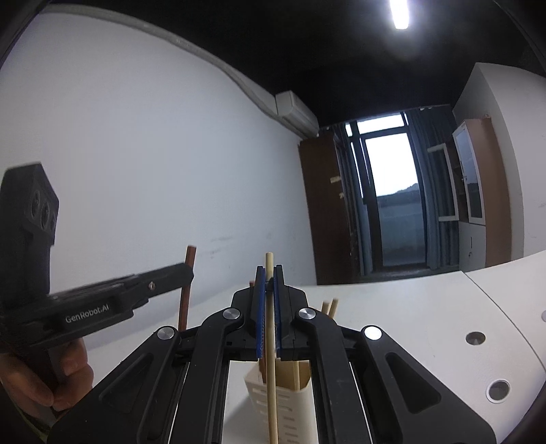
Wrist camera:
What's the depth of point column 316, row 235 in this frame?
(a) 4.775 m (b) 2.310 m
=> (b)
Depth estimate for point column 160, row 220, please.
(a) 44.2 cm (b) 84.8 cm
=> (b)
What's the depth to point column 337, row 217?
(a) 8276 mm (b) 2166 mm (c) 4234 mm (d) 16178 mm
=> (b)
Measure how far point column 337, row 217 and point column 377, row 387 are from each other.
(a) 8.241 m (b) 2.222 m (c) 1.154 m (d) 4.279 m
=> (b)
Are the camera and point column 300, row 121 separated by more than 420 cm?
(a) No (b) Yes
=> (a)
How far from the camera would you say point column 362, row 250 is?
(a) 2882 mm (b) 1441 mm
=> (a)
